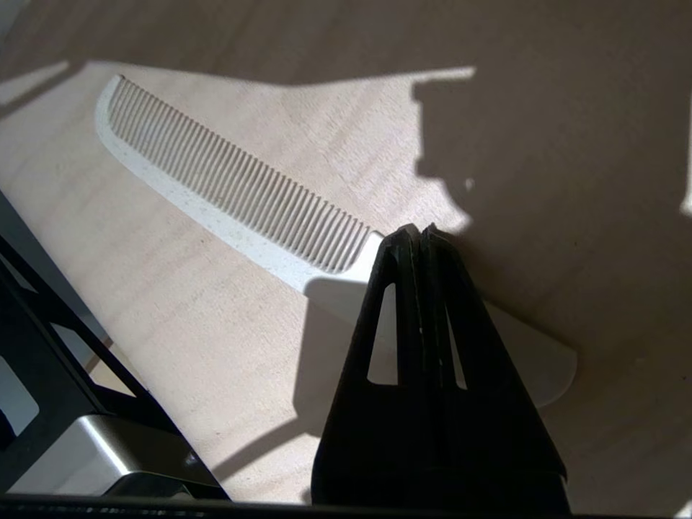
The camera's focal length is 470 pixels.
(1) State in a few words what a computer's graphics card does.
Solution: Renders images for the display.
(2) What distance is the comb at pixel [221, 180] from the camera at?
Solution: 14.2 cm
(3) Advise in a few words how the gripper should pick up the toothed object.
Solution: Grip its smooth handle gently.
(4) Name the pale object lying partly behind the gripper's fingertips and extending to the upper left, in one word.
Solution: Comb
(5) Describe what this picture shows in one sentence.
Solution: A black gripper is positioned over a white comb on a light wooden surface, with sunlight and dark shadows falling across it.
